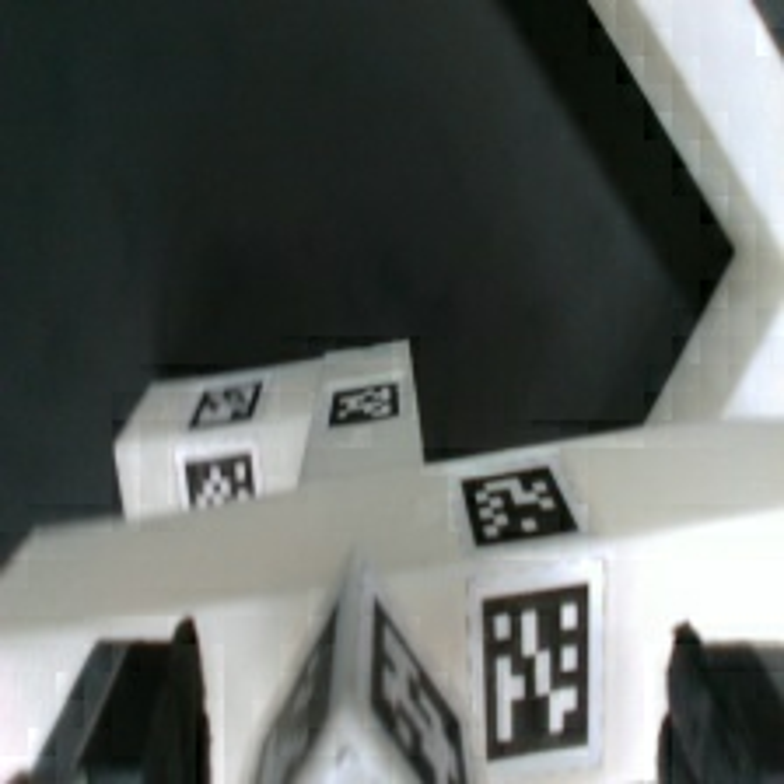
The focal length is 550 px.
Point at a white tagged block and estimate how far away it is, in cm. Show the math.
Position in the image: (365, 421)
Endpoints: (316, 416), (414, 406)
Apparent span = √((414 - 316)² + (416 - 406)²) = 99 px
True span ≈ 2.7 cm
Distance = focal length × true span / apparent span = 550 × 2.7 / 99 = 15.0 cm
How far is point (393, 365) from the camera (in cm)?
17.7
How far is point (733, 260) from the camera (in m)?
0.195
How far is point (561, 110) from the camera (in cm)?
18.8
